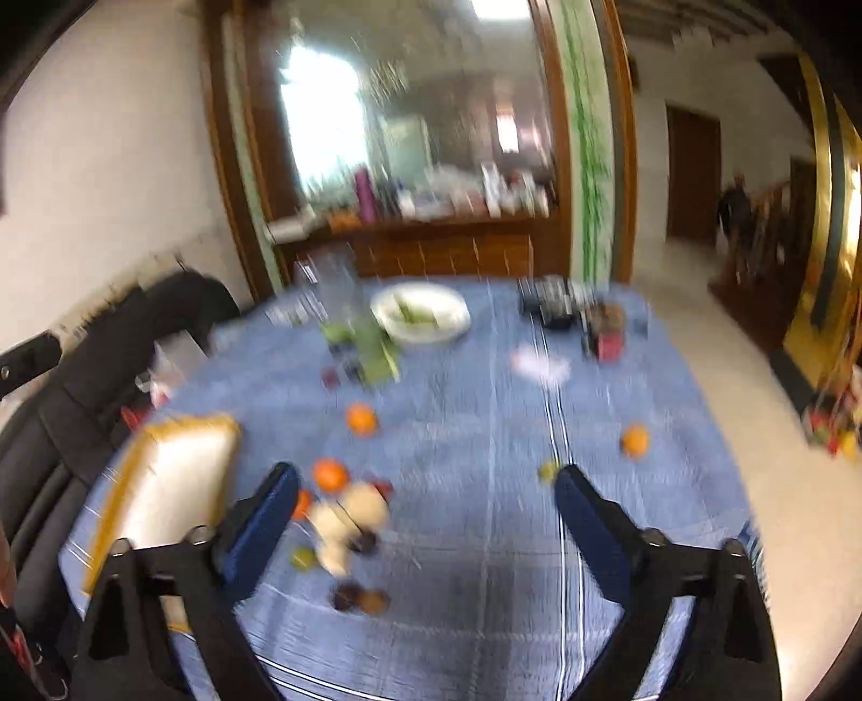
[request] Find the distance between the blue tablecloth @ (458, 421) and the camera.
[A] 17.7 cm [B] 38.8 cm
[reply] B
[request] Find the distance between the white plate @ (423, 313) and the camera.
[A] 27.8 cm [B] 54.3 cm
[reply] B
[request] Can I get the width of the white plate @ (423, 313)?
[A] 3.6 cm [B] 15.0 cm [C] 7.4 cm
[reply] B
